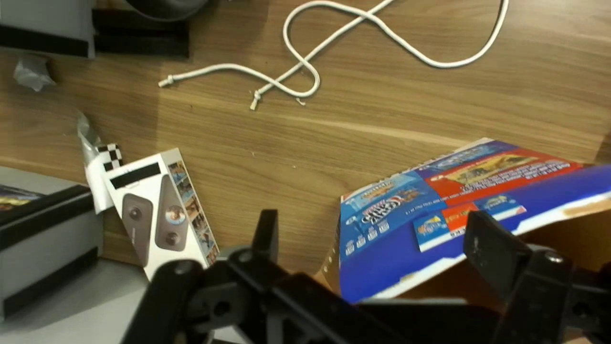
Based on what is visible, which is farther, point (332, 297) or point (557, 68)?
point (557, 68)

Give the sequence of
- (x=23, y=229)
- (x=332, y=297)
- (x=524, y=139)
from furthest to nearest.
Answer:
(x=524, y=139) > (x=23, y=229) > (x=332, y=297)

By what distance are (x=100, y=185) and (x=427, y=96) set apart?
53.2cm

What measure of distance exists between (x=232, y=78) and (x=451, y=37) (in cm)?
33.3

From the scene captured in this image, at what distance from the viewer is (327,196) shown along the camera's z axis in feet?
1.91

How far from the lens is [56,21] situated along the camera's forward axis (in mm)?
489

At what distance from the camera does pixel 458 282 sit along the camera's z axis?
20.12 inches

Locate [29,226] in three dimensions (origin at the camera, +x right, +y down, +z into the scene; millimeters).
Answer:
(-376, 71, 475)

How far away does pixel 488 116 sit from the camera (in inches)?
20.51

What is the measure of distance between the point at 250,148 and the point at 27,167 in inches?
16.42

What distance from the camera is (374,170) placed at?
0.56 m

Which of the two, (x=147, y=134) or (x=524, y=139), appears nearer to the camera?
(x=524, y=139)

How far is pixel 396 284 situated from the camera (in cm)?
25.6

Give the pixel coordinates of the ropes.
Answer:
[305, 62]

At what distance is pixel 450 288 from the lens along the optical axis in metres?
0.51

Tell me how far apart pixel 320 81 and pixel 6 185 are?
0.53m

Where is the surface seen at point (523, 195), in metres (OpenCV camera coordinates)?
(0.174, 0.017, 0.281)

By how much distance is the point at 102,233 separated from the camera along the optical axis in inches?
25.00
